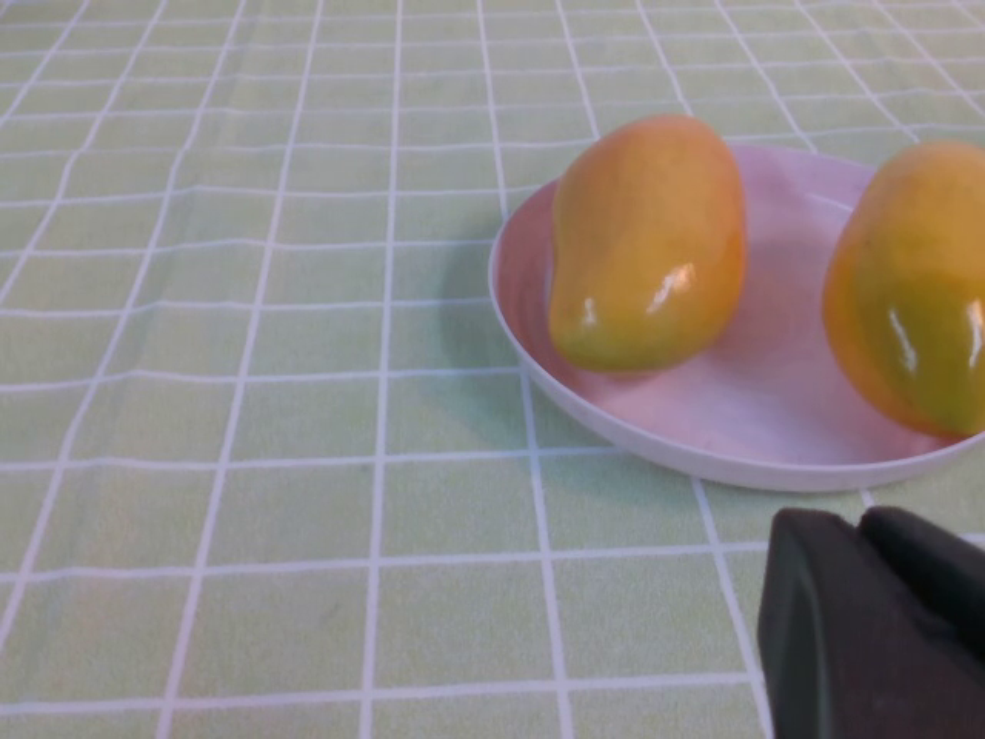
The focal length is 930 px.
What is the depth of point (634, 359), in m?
0.280
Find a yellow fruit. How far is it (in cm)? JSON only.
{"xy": [648, 214], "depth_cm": 28.4}
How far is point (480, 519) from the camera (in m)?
0.269
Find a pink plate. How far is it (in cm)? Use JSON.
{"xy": [761, 411], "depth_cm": 29.7}
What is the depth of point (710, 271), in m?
0.279
